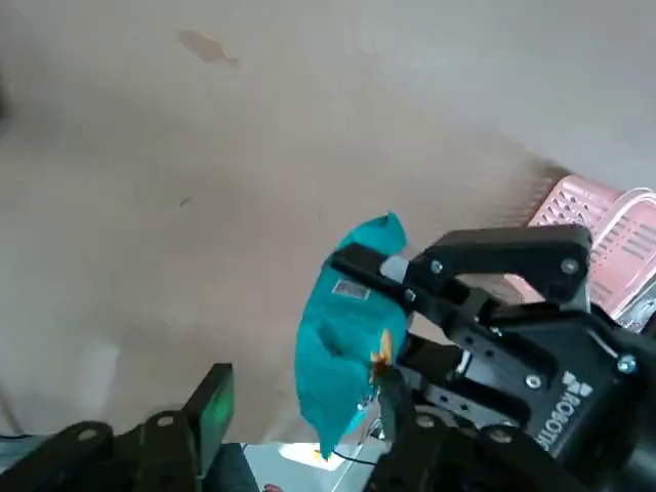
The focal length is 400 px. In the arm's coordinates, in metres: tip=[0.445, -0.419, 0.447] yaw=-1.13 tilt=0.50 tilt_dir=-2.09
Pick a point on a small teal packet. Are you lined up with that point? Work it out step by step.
Small teal packet: at (346, 315)
Spot straight below the gripper: (226, 128)
Offset right in the image ≈ 0.024 m
Offset up in the image ≈ 0.008 m (measured in the arm's xy plane; from this camera angle, the point appears below the landing spot)
Image right, in the arm's axes = (cos(yaw), sin(yaw)) = (cos(-1.13), sin(-1.13)) = (0.427, -0.904)
Image up, in the arm's axes = (-sin(yaw), cos(yaw)) = (0.904, 0.427)
Move = offset right × image right + offset up × image up = 0.024 × (0.427, -0.904) + 0.008 × (0.904, 0.427) = (0.017, -0.018) m
New position = tip + move = (0.445, -0.419) + (0.017, -0.018) = (0.462, -0.437) m
Length of the move = √(0.017² + (-0.018)²) = 0.025 m
Lined up (within 0.02 m)? 0.025 ≥ 0.02, so no
